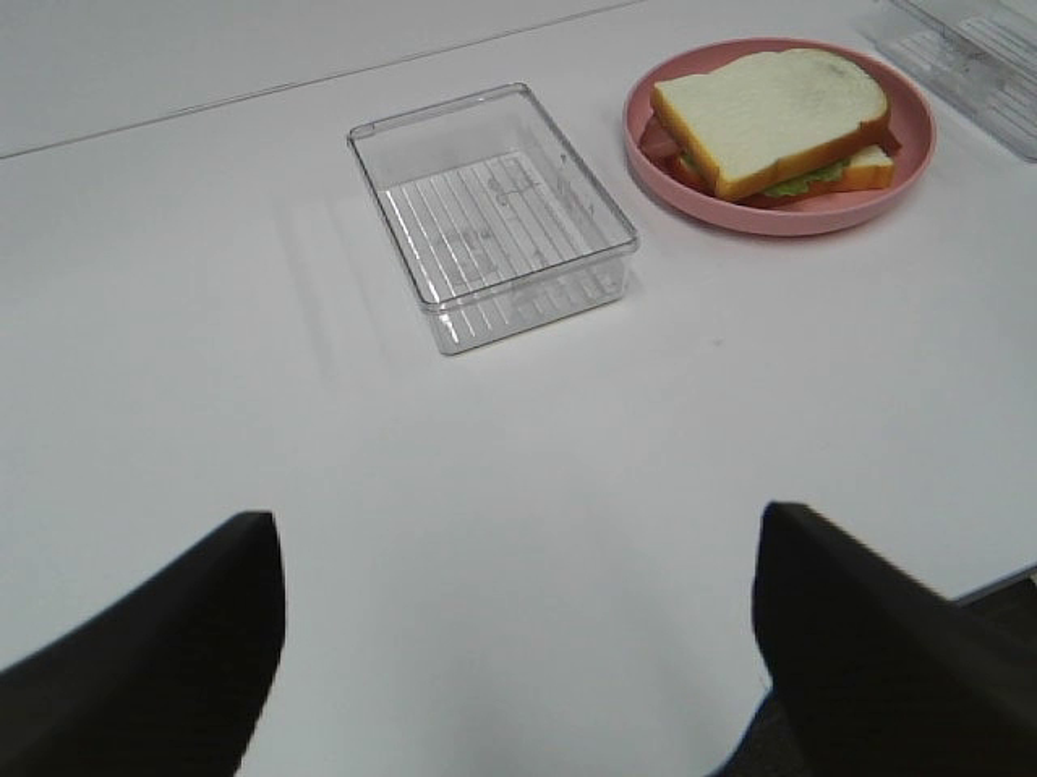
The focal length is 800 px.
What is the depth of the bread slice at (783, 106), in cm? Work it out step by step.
Physical size ≈ 13.9 cm
Endpoints: (684, 146), (866, 74)
Size in the image = √((866 - 684)² + (146 - 74)²) = 196 px
Distance = focal length × physical size / size in the image = 800 × 13.9 / 196 = 56.7 cm
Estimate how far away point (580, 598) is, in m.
0.372
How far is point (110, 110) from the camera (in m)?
0.672
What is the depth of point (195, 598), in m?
0.091
